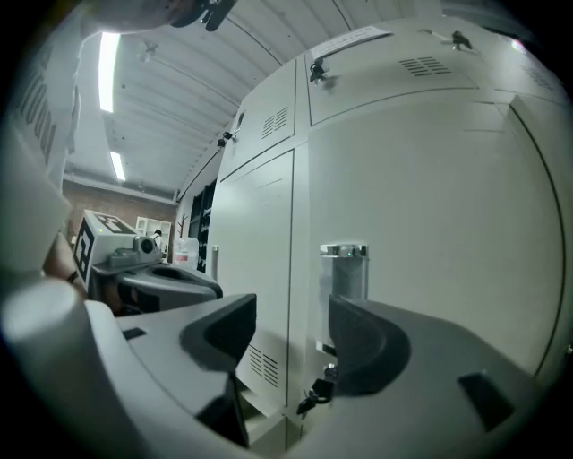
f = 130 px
- proximity winner pixel 265,317 vs the handle seen at 345,269: the handle seen at 345,269
- sensor-to-pixel 279,259 distance: 6.8 inches
- closest to lens, pixel 396,196 or pixel 220,185: pixel 396,196
- pixel 194,154 observed depth: 83.7 inches
- est. distance pixel 407,168 to the handle seen at 345,269: 4.4 inches
- pixel 220,185 → pixel 279,259 length: 11.8 inches
- pixel 407,168 camera distance: 3.8 inches
- pixel 363,189 depth from viewpoint: 4.8 inches
